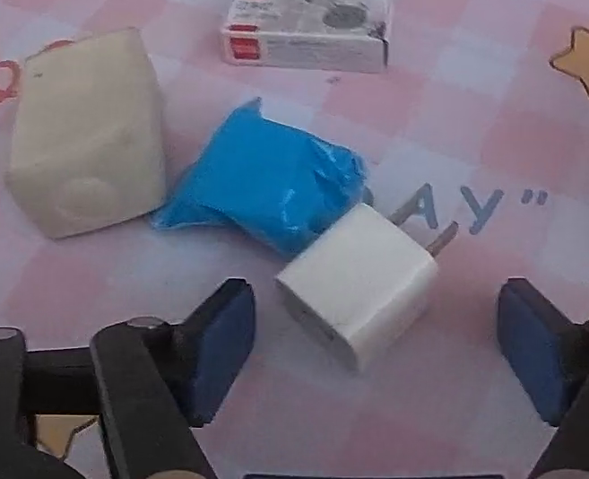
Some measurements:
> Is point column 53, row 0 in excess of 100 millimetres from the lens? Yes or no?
Yes
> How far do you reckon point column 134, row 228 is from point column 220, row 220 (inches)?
Close to 1.3 inches.
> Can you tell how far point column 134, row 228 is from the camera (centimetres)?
Its depth is about 19.3 centimetres.
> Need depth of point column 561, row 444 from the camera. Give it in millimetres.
Looks like 66 millimetres.
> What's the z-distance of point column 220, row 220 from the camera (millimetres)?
That's 177 millimetres.
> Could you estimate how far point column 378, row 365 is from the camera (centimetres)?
The depth is 16.5 centimetres.
